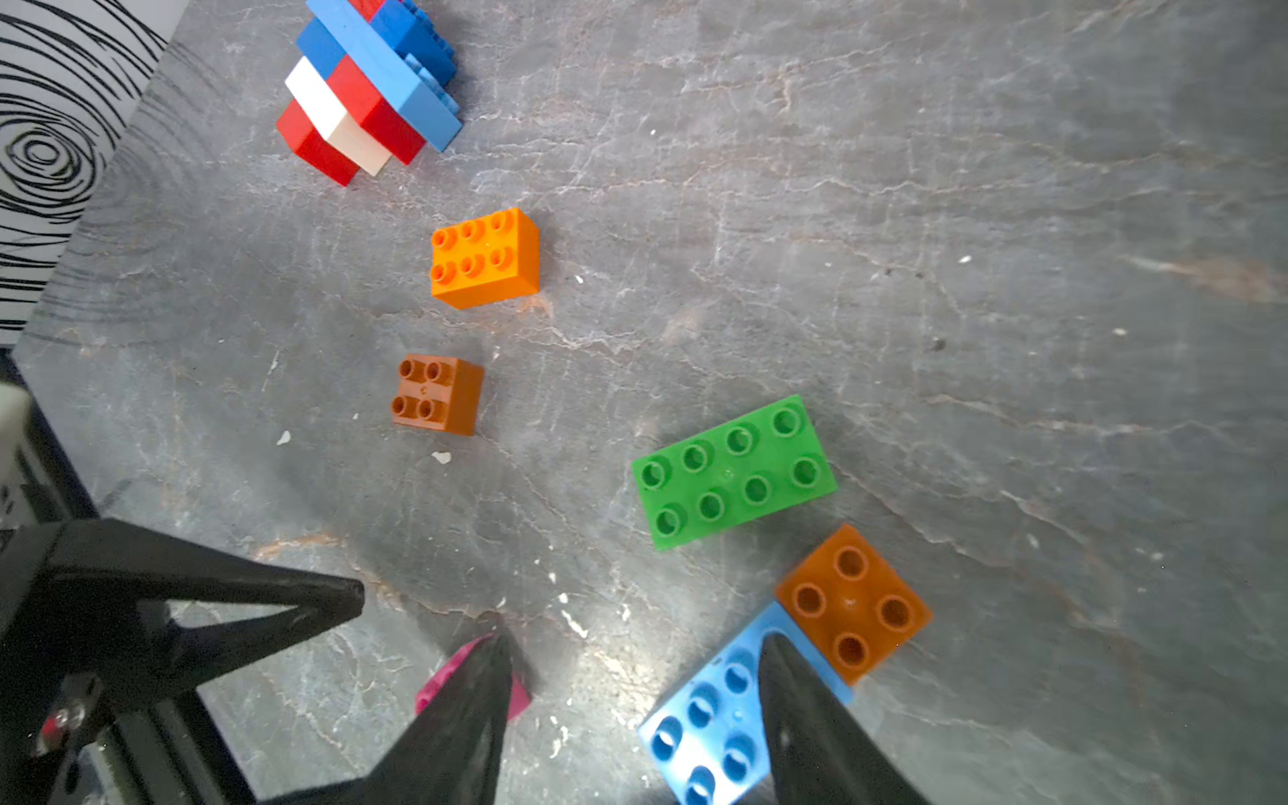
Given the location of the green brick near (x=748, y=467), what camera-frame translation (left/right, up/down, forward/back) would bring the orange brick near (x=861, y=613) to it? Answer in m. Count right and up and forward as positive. -0.029, 0.038, 0.018
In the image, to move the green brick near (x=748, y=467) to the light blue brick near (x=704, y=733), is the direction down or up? down
